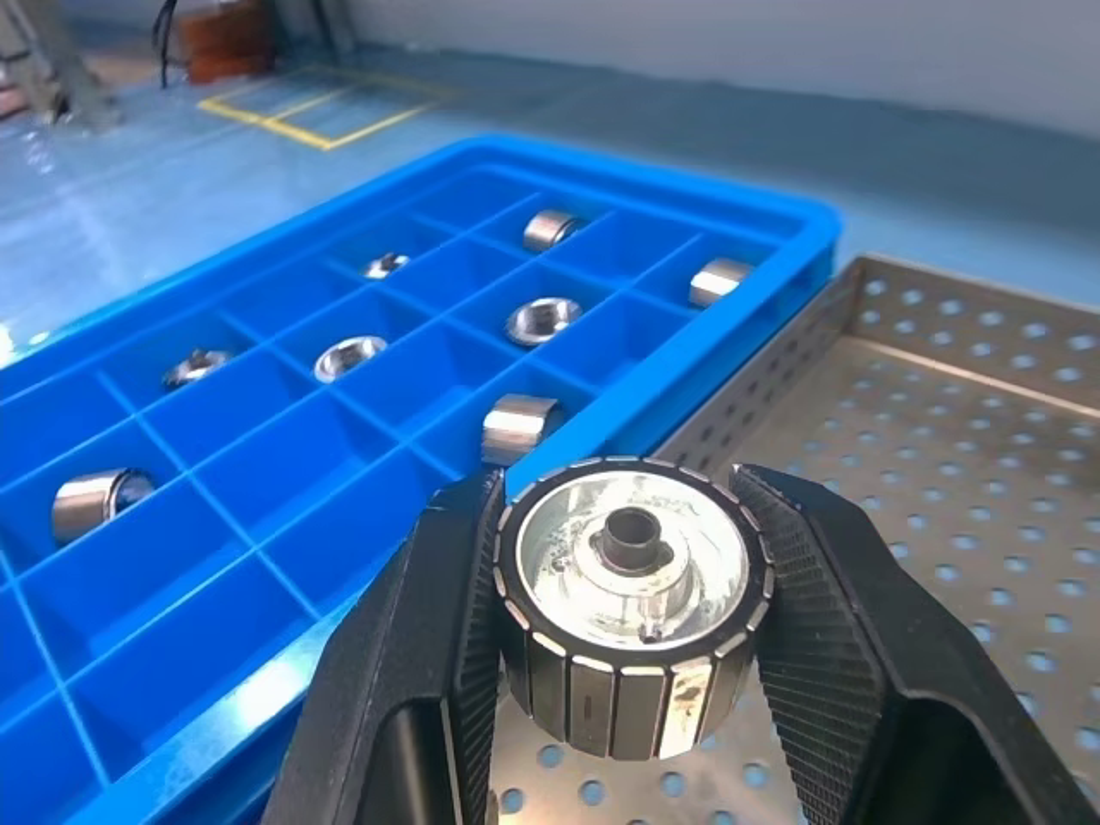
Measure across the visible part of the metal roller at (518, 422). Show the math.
Actual span ≈ 3.2 cm
Edge pixels: (481, 454), (547, 399)
Span in the image = √((547 − 481)² + (454 − 399)²) = 86 px
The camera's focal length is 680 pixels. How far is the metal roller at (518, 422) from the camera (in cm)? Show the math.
Distance = focal length × actual span ÷ span in the image = 680 × 3.2 ÷ 86 = 25.3 cm
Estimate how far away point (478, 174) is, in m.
0.41
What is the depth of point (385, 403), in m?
0.29
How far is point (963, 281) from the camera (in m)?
0.27
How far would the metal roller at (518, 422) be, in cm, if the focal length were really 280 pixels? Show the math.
Distance = focal length × actual span ÷ span in the image = 280 × 3.2 ÷ 86 = 10.4 cm
